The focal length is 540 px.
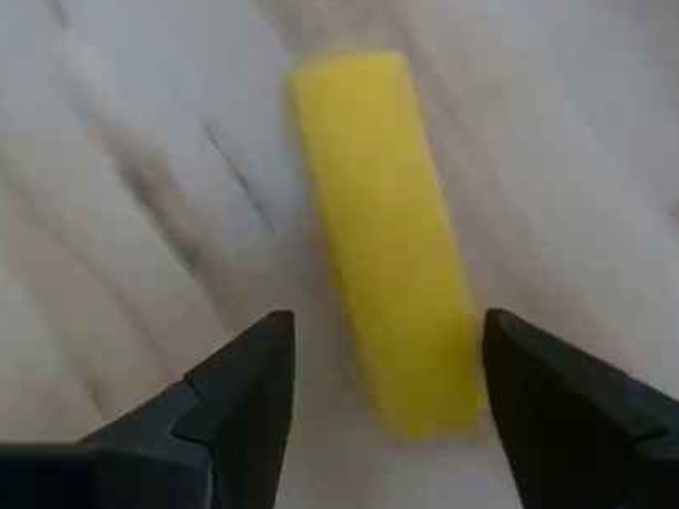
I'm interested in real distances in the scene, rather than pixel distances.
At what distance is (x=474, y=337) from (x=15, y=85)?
0.393ft

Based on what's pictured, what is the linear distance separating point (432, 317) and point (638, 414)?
4.8 cm

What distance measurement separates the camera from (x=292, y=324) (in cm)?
10.1

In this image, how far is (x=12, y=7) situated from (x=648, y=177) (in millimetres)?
155

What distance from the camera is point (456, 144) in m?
0.12

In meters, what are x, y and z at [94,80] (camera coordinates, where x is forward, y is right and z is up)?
(0.125, -0.058, 0.041)

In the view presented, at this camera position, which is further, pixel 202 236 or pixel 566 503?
pixel 202 236

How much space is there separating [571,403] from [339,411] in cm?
6.4

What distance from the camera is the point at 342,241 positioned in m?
0.11

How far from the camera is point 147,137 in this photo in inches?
4.94

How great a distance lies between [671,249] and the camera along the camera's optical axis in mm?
124

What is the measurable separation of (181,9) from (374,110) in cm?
5.5

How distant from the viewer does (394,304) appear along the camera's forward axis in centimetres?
11.0

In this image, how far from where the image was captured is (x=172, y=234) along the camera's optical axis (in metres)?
0.13

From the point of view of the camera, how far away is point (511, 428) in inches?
3.63

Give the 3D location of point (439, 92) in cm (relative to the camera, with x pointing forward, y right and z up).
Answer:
(12.5, 2.3, 3.8)

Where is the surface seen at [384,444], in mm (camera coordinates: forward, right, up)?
(125, 10, -44)

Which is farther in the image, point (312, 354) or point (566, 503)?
point (312, 354)

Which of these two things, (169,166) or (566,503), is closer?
(566,503)

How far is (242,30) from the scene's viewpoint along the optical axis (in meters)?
0.12

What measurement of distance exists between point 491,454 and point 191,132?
102mm
